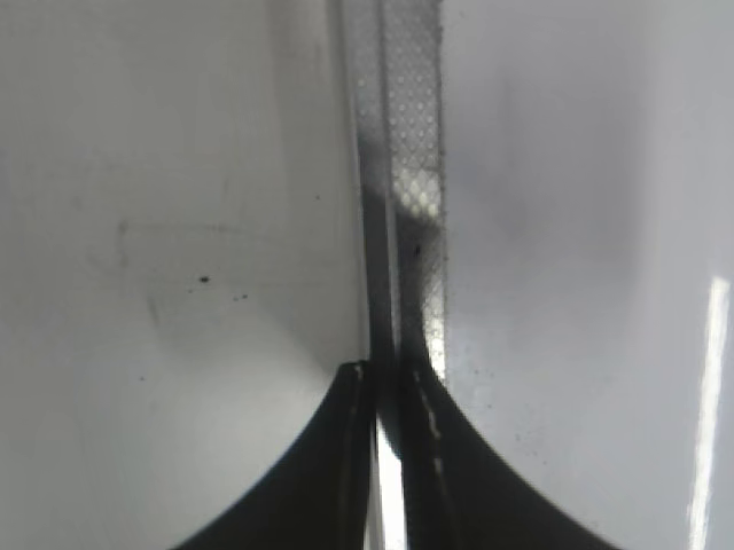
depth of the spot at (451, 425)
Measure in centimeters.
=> 9.0
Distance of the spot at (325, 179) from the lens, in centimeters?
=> 11.6
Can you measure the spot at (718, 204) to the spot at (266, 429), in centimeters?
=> 11.2
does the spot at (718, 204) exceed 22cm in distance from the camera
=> No
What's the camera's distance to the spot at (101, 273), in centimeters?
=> 11.7
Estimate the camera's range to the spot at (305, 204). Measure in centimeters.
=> 11.7
